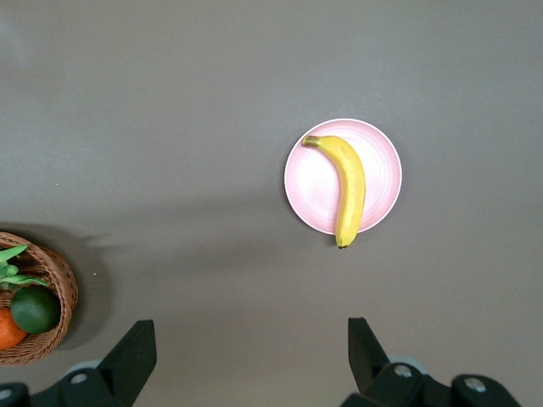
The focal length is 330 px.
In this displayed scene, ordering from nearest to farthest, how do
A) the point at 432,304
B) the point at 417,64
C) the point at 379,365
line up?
the point at 379,365
the point at 417,64
the point at 432,304

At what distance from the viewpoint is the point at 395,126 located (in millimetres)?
560

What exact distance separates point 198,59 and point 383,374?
1.863ft

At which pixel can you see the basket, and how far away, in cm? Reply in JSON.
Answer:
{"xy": [60, 326], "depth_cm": 55.7}

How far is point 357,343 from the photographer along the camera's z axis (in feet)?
0.43

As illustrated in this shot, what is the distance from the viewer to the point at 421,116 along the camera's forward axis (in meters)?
0.56

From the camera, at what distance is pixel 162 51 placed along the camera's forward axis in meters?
0.56

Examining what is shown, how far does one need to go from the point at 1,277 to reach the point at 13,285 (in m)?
0.07

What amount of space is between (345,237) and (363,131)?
18.1cm

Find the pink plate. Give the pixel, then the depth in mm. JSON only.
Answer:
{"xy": [309, 192], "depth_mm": 578}

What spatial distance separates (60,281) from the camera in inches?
21.69

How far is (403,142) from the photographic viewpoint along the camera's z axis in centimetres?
56.3

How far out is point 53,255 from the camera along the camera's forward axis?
593 millimetres

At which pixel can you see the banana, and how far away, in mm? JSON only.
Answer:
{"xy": [344, 182], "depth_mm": 541}

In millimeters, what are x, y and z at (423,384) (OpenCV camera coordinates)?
(45, 54, 98)

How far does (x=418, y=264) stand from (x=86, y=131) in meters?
0.64

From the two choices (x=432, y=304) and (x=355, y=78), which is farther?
(x=432, y=304)

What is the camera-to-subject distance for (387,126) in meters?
0.56

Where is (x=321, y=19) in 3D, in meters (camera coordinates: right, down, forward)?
(0.080, -0.307, 0.540)

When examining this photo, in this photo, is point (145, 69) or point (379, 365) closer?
point (379, 365)
